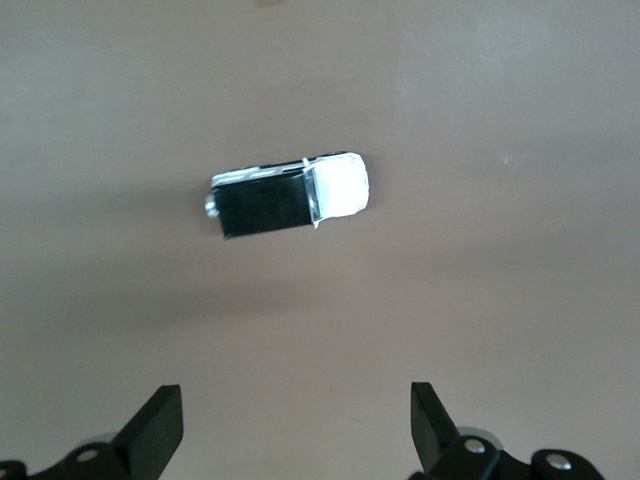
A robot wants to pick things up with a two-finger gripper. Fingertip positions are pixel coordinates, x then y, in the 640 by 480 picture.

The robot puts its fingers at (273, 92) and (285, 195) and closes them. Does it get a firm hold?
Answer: No

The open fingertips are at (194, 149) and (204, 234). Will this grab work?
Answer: No

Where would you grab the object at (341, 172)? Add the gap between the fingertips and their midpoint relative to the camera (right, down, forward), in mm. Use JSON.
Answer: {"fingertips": [[284, 151], [295, 231]], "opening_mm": 69, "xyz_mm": [-27, -43, 324]}

